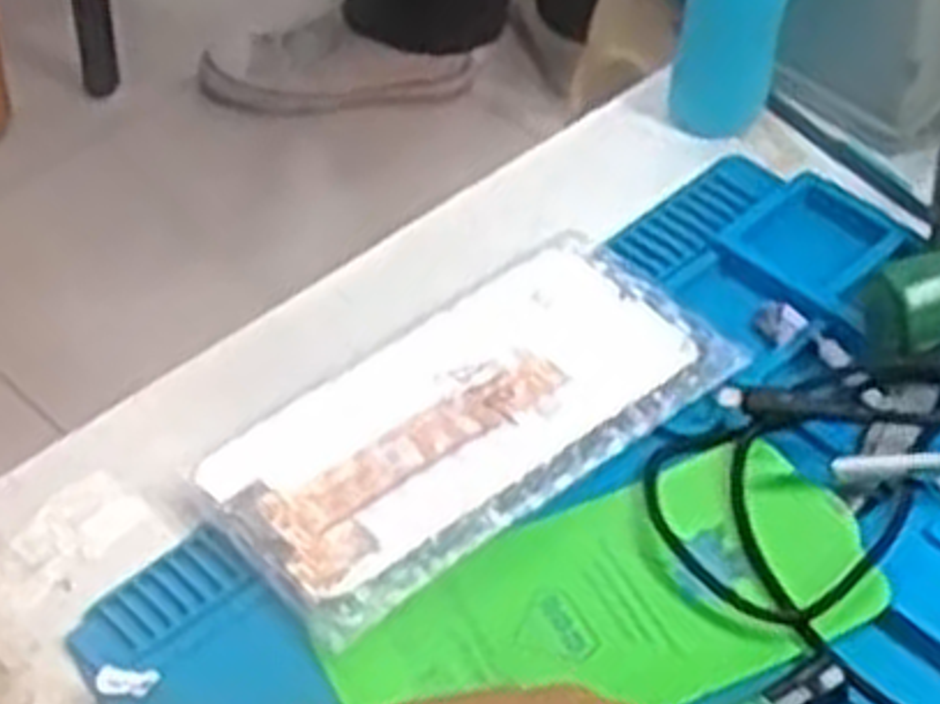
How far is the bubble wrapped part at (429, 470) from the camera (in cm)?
54.9
